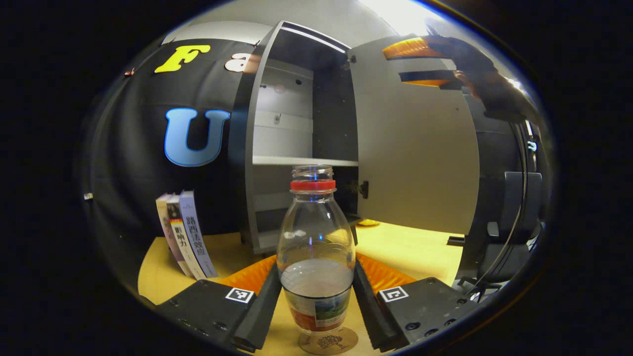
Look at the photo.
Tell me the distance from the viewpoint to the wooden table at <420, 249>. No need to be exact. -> Around 425 mm.
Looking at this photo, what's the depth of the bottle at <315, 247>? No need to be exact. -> Roughly 93 mm from the viewpoint.
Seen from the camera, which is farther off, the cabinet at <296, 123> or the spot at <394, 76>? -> The cabinet at <296, 123> is farther.
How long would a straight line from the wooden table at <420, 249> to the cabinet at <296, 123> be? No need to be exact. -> About 761 mm apart.
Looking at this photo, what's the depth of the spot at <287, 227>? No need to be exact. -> About 104 mm from the camera.
